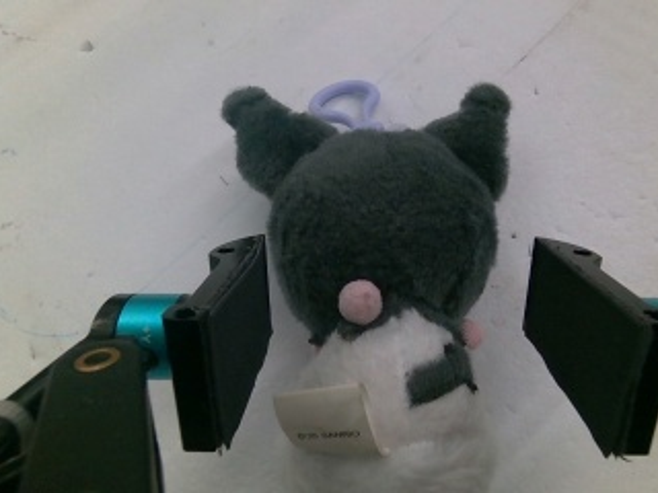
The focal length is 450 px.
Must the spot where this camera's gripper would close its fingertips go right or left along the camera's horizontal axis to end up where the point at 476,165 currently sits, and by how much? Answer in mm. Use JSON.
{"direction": "right", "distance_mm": 27}

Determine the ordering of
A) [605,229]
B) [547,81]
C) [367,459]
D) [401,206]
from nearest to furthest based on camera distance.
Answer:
[367,459] → [401,206] → [605,229] → [547,81]

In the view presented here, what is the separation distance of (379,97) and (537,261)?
4.13 inches

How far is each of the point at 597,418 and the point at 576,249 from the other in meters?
0.03

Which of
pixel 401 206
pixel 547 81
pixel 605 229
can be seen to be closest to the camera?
pixel 401 206

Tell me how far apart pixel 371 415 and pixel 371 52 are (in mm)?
154

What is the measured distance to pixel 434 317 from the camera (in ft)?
0.33

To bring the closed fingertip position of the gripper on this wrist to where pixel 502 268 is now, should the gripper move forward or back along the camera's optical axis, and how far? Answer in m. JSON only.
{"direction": "forward", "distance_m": 0.036}

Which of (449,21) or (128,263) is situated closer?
(128,263)

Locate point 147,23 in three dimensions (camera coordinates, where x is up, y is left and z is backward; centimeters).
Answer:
(10.2, 8.3, -20.8)

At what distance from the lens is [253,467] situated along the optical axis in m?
0.14

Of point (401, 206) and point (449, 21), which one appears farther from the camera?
point (449, 21)

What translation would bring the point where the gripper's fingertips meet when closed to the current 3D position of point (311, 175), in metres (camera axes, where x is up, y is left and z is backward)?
(0.025, 0.021, -0.001)

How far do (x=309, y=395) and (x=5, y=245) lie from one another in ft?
0.51

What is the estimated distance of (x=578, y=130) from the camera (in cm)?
16.2

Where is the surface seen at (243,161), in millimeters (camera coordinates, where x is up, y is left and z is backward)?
(26, 26, -140)

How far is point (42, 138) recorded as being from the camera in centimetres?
19.3

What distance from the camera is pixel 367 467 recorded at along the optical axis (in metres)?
0.09

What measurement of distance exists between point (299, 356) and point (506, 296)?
0.07m

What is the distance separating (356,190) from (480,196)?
34 millimetres

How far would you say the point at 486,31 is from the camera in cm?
18.3

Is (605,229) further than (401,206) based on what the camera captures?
Yes

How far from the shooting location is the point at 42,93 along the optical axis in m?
0.20

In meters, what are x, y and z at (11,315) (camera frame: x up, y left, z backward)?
(-0.025, 0.114, -0.166)

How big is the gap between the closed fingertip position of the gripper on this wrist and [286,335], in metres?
0.05

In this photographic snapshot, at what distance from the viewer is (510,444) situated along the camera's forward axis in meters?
0.13

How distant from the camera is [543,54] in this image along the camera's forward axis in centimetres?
17.6
